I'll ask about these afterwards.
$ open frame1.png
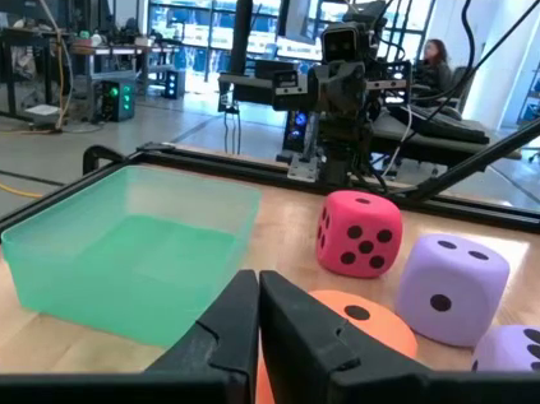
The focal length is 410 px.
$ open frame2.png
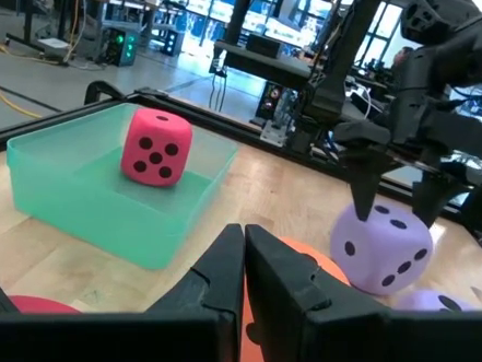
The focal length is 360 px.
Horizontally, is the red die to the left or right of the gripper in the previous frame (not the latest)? right
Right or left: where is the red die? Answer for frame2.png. left
